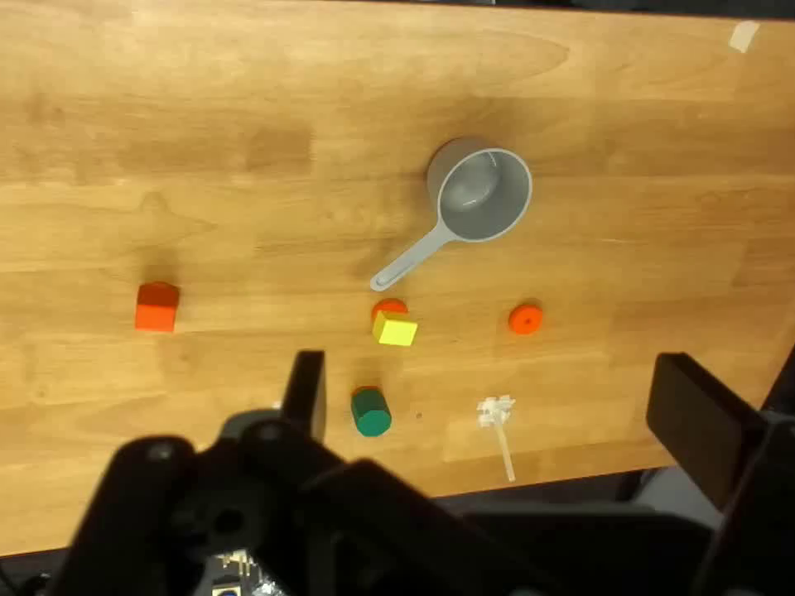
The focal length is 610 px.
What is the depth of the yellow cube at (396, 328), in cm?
61.0
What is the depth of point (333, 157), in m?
0.537
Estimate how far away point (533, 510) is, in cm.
9.8
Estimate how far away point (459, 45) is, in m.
0.510
